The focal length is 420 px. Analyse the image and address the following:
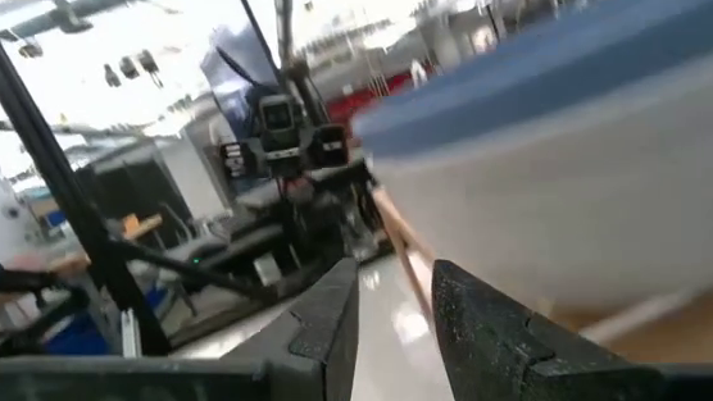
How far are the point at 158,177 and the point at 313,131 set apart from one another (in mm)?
3800

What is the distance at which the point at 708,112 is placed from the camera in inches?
4.08

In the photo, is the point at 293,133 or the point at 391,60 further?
the point at 391,60

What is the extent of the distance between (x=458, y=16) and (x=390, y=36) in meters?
0.797

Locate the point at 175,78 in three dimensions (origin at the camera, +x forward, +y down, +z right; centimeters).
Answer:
(425.7, -124.0, -185.2)

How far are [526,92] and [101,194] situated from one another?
4228 millimetres

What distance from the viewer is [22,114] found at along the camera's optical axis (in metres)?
0.658

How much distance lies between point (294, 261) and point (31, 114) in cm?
71.3

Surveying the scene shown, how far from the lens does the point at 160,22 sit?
4094mm

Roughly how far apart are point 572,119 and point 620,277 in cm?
5.4

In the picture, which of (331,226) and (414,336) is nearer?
(414,336)

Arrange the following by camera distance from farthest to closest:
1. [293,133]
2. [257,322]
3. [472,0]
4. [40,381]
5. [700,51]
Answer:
[472,0] → [257,322] → [293,133] → [700,51] → [40,381]

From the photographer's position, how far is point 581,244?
128 millimetres

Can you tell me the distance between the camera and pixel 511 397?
0.199 feet

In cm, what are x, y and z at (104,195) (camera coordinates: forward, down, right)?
(367.5, -4.4, -223.2)

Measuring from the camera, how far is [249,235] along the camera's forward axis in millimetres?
1259

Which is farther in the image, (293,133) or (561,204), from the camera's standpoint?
(293,133)

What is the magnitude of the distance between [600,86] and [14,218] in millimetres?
5666

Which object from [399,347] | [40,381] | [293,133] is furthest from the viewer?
[293,133]

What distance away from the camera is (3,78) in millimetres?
647

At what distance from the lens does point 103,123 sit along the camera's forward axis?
13.659ft

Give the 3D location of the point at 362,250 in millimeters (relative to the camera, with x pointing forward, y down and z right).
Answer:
(800, 96, 11)

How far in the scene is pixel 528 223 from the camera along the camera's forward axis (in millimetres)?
132
